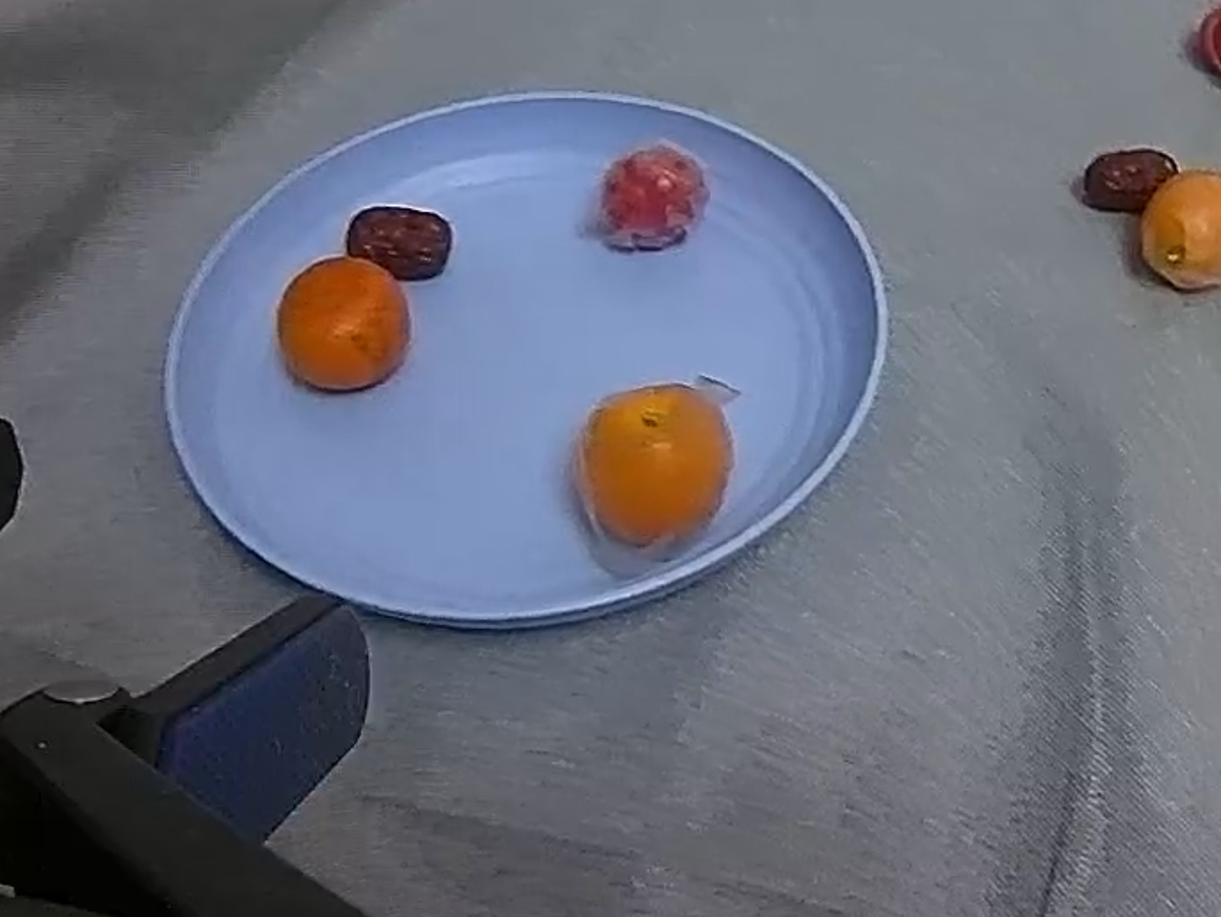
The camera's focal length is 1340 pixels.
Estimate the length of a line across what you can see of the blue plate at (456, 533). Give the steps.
Actual size ≈ 19.8 cm
Opposite edges: (168, 424), (885, 297)
Apparent size = sqrt((885 - 168)^2 + (424 - 297)^2) = 728 px
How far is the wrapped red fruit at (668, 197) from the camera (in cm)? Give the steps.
Actual size ≈ 3.3 cm
Opposite edges: (598, 197), (709, 197)
Apparent size = 709 - 598 = 111 px
Distance = focal length * actual size / apparent size = 1340 * 3.3 / 111 = 39.8 cm
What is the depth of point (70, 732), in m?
0.080
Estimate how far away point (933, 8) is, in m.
0.517
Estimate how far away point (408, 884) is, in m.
0.262
